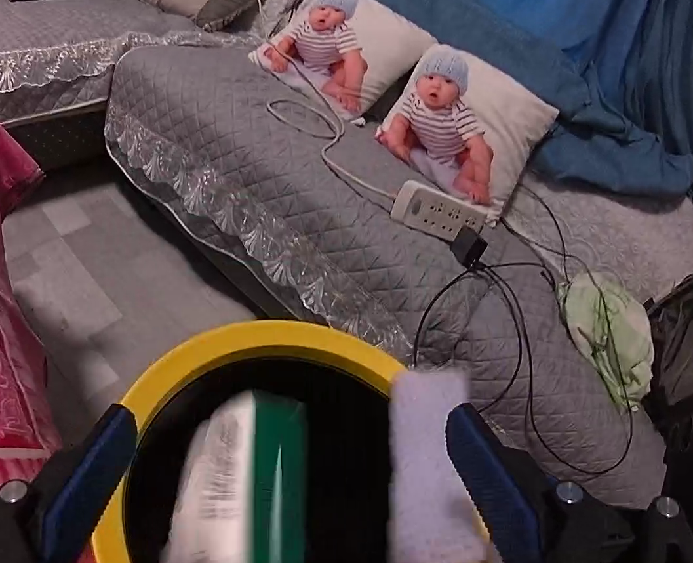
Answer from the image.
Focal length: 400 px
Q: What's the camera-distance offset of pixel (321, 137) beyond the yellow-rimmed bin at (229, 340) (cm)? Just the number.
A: 56.4
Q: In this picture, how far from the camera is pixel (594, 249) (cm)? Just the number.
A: 101.7
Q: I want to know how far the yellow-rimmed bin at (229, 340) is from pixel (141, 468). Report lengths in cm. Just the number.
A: 10.4
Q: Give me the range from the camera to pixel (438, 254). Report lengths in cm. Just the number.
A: 70.6
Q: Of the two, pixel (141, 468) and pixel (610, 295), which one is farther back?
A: pixel (610, 295)
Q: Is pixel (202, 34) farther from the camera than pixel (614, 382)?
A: Yep.
